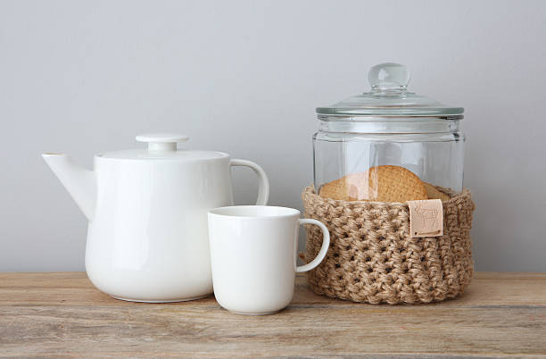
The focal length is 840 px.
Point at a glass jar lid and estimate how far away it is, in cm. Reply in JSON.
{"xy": [390, 98], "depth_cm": 81.1}
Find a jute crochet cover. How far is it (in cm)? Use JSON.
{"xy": [389, 252], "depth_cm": 76.9}
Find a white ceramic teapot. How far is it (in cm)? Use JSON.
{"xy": [152, 216], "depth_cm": 77.4}
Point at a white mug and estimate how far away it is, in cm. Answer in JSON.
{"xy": [257, 256], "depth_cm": 74.8}
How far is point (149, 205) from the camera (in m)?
0.774
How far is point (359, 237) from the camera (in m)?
0.775
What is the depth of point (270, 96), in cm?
92.4
